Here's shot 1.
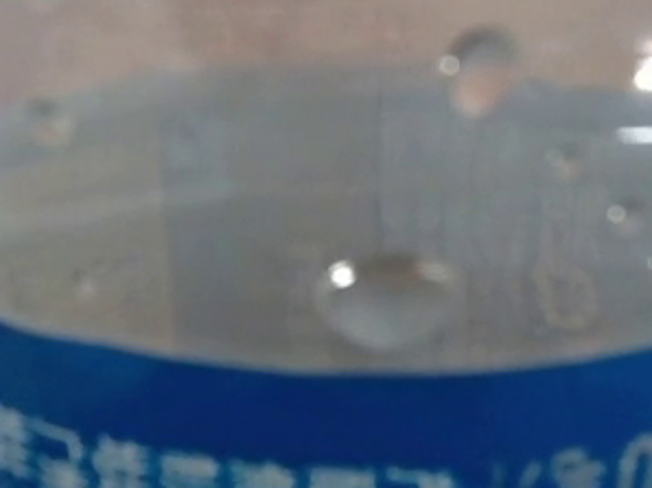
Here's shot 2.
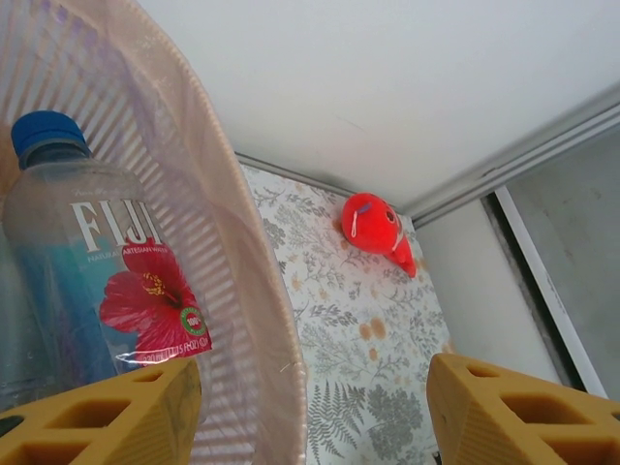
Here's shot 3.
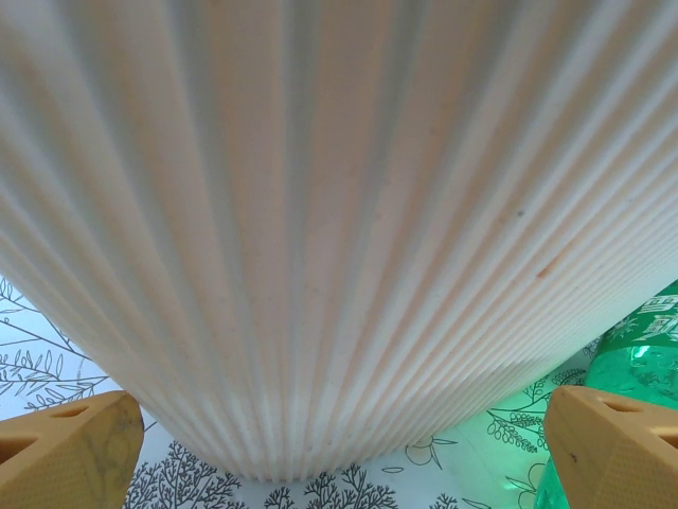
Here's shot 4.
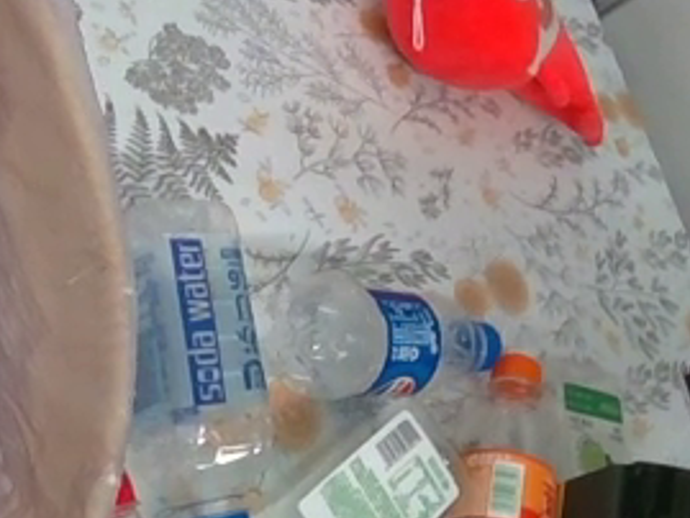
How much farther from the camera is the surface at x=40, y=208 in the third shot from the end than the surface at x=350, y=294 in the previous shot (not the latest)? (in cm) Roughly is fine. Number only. 9
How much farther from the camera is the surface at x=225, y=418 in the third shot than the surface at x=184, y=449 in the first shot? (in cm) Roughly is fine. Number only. 7
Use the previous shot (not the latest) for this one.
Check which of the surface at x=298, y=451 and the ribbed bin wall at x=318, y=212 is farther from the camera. surface at x=298, y=451
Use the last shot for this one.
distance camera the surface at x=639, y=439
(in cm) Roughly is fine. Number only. 72
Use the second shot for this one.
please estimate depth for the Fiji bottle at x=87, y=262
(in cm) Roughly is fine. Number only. 15
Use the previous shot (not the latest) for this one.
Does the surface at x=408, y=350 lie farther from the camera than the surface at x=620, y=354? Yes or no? No
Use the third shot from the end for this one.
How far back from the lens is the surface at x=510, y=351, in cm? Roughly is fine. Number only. 87
